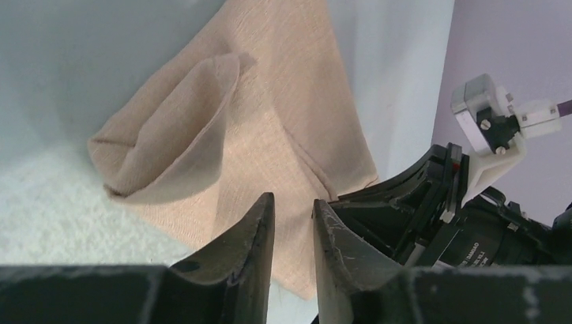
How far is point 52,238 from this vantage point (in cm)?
14.0

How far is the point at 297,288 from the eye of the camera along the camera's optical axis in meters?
0.337

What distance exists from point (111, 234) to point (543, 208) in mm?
699

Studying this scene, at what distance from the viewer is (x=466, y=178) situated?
0.728ft

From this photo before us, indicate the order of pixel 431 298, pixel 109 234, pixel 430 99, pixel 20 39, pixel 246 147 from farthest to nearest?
pixel 430 99
pixel 246 147
pixel 109 234
pixel 20 39
pixel 431 298

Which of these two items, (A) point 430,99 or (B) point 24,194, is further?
(A) point 430,99

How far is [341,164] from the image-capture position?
0.308m

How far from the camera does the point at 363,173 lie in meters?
0.338

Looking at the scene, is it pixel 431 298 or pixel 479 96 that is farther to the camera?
pixel 479 96

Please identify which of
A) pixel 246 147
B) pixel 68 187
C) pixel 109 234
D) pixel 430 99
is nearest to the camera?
pixel 68 187

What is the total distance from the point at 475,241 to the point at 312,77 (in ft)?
0.527

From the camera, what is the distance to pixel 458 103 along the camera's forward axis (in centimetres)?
19.7

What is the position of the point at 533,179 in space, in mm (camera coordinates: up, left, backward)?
(-31, -436, -578)

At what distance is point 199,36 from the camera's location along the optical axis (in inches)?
6.44

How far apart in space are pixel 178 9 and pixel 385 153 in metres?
0.334

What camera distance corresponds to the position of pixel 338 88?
0.258 metres

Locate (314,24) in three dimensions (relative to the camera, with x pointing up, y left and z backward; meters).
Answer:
(0.087, -0.018, -0.215)

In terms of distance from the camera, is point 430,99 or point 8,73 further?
point 430,99

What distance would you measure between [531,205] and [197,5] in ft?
2.238

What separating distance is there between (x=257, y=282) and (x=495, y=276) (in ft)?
0.182

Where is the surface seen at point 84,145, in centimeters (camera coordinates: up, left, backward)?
(0.7, 8.1, -13.9)

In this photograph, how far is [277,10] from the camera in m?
0.188

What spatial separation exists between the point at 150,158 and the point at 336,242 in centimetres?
8.7
